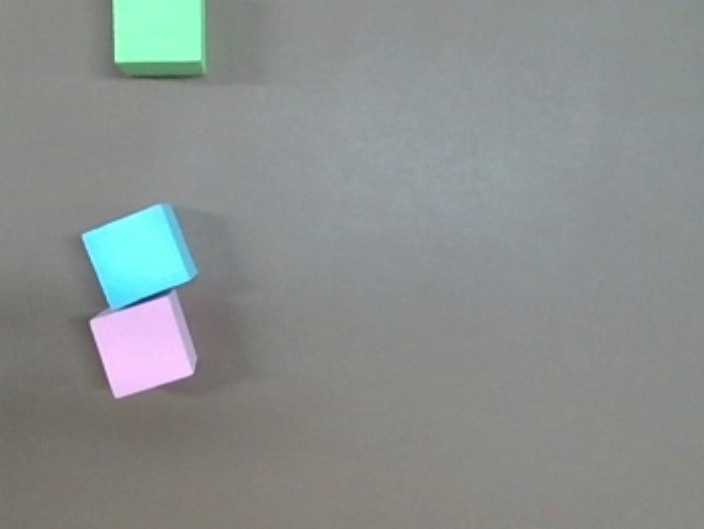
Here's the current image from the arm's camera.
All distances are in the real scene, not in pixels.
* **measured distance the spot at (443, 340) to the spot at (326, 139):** 0.181 m
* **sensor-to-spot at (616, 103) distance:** 0.613 m
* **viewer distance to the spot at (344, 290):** 0.609 m
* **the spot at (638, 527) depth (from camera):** 0.643 m
